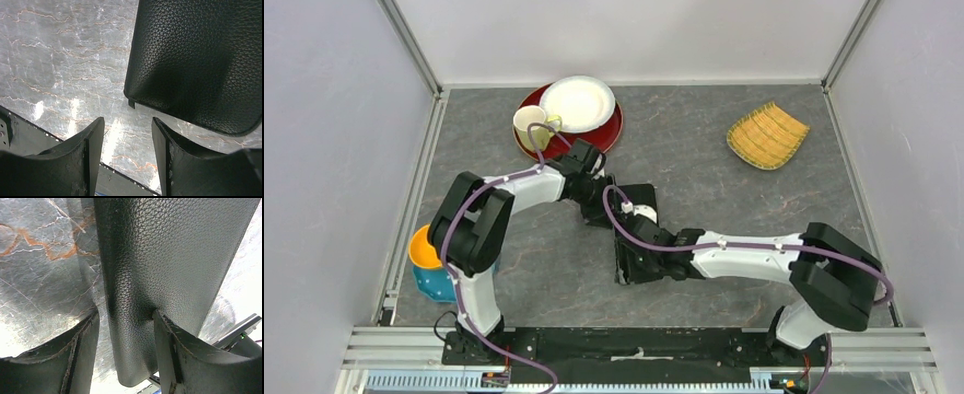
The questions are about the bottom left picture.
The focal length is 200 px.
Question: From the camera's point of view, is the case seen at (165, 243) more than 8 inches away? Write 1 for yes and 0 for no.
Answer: 0

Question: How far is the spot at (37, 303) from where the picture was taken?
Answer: Maybe 5 inches.

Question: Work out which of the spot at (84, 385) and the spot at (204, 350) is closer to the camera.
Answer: The spot at (204, 350), I think.

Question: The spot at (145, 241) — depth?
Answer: It's 4 inches away.

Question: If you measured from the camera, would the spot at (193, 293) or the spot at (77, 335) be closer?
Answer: Going with the spot at (77, 335).

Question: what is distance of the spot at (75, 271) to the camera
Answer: The spot at (75, 271) sits about 5 inches away.

